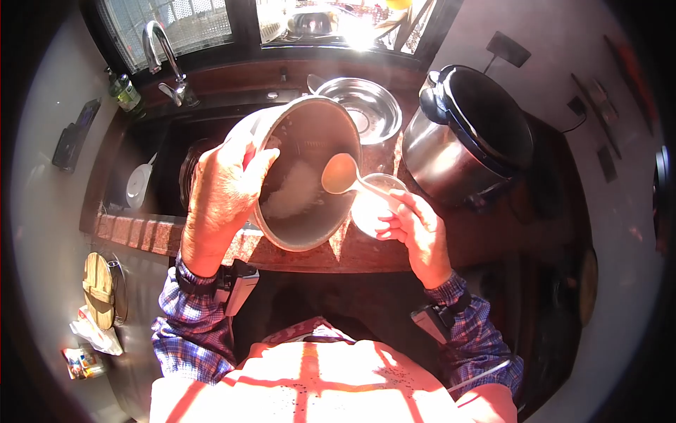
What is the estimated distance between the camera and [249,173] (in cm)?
20.2

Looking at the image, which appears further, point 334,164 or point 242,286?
point 334,164

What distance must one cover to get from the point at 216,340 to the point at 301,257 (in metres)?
0.263

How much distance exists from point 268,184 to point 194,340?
32.7 centimetres

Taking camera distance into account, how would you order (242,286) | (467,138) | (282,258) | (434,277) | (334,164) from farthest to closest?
(282,258)
(334,164)
(467,138)
(434,277)
(242,286)

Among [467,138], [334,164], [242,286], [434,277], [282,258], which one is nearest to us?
[242,286]

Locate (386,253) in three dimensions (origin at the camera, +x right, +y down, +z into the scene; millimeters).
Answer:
(104, 116, 477)

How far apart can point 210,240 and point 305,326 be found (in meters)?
0.363

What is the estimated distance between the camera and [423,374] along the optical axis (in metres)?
0.222

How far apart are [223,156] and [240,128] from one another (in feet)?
0.477

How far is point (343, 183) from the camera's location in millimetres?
399

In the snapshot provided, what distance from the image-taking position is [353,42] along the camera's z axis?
55.4 cm

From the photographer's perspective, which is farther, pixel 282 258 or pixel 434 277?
pixel 282 258

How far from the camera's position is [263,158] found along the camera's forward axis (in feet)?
0.723

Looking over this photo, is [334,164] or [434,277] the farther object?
[334,164]

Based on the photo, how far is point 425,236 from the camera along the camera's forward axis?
0.275 meters

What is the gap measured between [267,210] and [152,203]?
435 millimetres

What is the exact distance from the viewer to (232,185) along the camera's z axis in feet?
0.575

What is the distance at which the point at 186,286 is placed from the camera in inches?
6.65

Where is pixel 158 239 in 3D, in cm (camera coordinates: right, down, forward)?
(-47.7, 9.8, 40.8)

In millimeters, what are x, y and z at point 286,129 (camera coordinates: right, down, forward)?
(-116, -153, 425)

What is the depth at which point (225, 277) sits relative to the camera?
0.643 feet

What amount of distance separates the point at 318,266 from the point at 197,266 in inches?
11.67
